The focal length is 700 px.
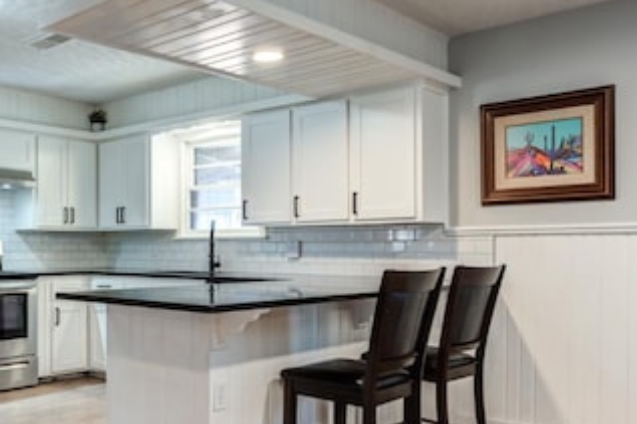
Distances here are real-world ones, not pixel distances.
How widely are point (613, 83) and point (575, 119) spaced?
25cm

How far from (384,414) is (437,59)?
2163mm

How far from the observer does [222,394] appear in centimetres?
272

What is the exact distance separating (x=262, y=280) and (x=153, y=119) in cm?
191

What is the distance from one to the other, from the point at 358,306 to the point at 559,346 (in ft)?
4.39

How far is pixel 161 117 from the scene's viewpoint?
5.88 m

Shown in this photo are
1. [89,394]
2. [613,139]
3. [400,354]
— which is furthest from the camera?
[89,394]

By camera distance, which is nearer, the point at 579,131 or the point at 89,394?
the point at 579,131

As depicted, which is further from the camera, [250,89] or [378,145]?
[250,89]

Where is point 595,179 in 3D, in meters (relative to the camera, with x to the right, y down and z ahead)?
(1.47, -0.16, 4.01)

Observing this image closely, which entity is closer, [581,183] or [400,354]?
[400,354]

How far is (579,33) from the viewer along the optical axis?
414cm

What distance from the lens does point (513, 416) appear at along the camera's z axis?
13.8 feet

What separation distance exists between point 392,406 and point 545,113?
1.86 metres

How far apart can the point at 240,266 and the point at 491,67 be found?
233 cm

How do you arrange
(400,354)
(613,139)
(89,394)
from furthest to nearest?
(89,394)
(613,139)
(400,354)

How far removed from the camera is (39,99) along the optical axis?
19.7ft

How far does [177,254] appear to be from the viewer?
234 inches

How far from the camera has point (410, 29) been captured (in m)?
4.20

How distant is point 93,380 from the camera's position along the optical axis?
220 inches

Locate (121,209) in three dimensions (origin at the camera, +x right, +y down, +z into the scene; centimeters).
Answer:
(-172, -2, 595)

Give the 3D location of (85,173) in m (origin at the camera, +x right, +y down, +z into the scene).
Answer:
(-2.11, -0.35, 6.13)

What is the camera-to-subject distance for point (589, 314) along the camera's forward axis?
4004 mm
